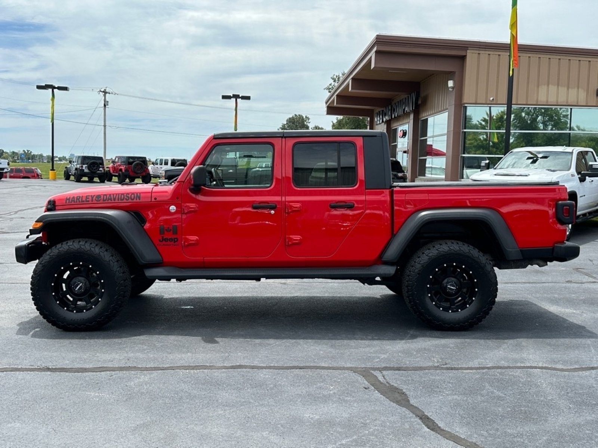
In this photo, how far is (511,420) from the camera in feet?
12.8

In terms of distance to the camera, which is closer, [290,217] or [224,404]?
[224,404]

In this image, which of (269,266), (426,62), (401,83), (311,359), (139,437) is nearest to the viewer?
(139,437)

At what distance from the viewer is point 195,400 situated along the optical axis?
4172mm

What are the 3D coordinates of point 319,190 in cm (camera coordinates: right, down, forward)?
(20, -32, 593)

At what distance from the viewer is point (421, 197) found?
589 cm

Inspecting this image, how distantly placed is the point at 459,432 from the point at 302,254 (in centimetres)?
259

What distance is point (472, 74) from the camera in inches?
840

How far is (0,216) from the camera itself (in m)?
17.5

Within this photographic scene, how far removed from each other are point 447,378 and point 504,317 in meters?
2.23

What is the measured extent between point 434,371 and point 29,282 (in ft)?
19.4

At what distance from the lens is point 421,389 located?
14.5 feet

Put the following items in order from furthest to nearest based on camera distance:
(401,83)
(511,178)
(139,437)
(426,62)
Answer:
(401,83) > (426,62) > (511,178) > (139,437)

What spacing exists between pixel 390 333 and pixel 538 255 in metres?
1.66

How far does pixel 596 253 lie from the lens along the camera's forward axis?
37.5ft

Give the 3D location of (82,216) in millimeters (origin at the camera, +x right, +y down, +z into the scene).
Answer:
(-2039, -72, 5801)

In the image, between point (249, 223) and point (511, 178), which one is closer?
point (249, 223)

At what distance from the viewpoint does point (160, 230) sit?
5.88 metres

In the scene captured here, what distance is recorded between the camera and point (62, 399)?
4.19 m

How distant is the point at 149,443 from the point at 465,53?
66.0 feet

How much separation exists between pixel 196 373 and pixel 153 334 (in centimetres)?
127

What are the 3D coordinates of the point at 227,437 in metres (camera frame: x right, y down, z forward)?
(-0.42, 1.25, 3.61)
